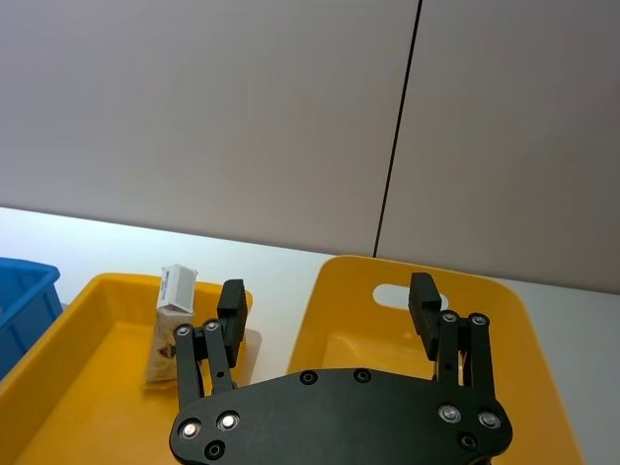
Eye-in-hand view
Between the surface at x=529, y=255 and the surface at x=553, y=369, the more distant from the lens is the surface at x=529, y=255.
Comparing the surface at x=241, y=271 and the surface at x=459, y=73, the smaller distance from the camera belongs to the surface at x=459, y=73.
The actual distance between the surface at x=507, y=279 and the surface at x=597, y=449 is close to 24.2 centimeters.
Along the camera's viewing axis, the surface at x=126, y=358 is 41.4 centimeters out.
